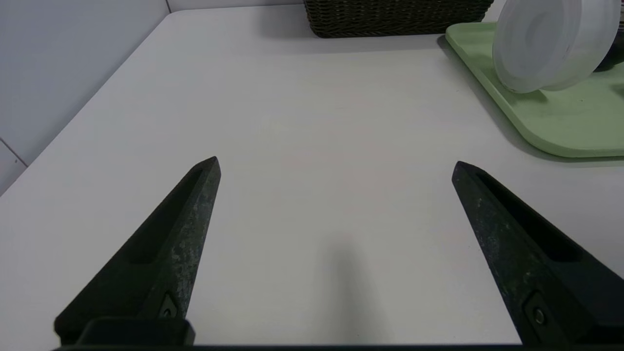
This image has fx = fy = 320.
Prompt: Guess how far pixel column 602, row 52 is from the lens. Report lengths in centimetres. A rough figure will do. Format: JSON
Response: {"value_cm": 25}

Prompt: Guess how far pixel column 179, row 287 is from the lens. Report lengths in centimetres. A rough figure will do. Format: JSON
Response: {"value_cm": 8}

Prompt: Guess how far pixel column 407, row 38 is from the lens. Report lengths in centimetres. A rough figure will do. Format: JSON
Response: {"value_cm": 42}

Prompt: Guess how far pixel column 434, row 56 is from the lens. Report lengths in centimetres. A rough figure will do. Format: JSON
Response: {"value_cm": 38}

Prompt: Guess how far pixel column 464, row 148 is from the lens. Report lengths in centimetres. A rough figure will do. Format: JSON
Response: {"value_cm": 26}

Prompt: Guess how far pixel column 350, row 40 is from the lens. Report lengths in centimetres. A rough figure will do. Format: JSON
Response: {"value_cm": 43}

